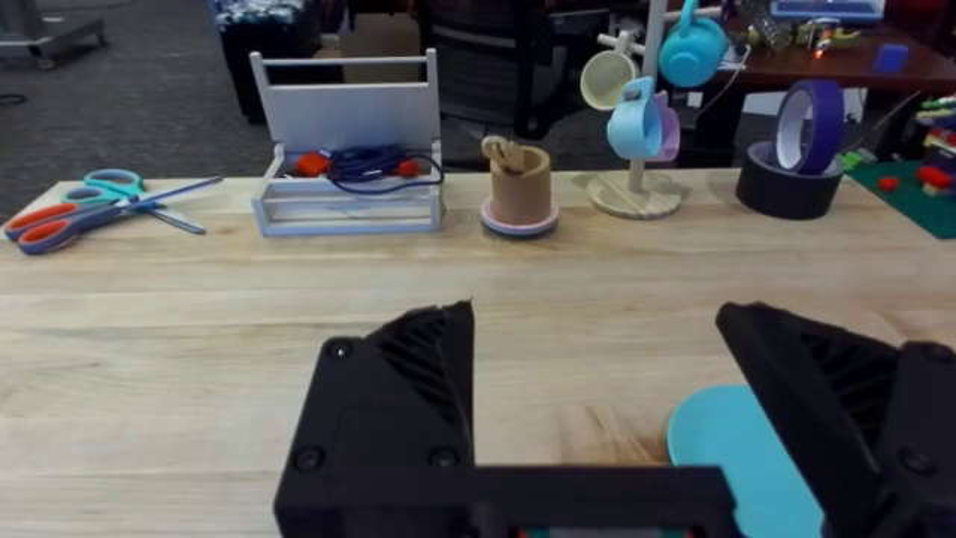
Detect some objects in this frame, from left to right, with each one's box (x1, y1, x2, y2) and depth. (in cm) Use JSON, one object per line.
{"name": "scissors", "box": [4, 176, 223, 254], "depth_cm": 54.9}
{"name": "scissors", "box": [61, 169, 205, 235], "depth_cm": 62.4}
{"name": "white wooden box", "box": [251, 49, 442, 236], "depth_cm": 59.0}
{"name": "dark blue cable", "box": [326, 145, 444, 196], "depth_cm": 56.1}
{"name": "black office chair", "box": [417, 0, 608, 140], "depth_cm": 184.9}
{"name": "pink coaster", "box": [481, 197, 559, 238], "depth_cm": 53.2}
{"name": "wooden cup", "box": [490, 146, 551, 226], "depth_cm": 52.3}
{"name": "blue toy mug", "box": [606, 76, 662, 160], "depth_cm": 50.7}
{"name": "blue toy mug", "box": [659, 0, 729, 88], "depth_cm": 48.7}
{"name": "turquoise plate", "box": [668, 386, 823, 538], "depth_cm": 35.2}
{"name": "black tape roll", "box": [735, 140, 842, 220], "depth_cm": 56.6}
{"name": "purple tape roll", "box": [775, 79, 844, 175], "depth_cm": 52.4}

